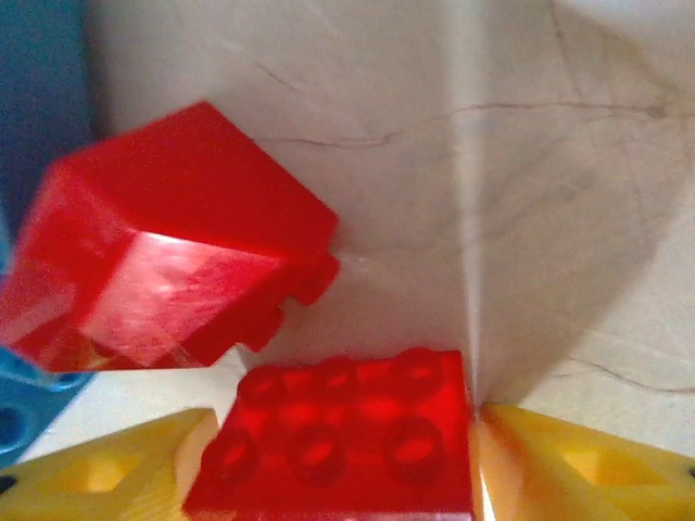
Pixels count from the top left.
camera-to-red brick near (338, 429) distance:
2.9 in.
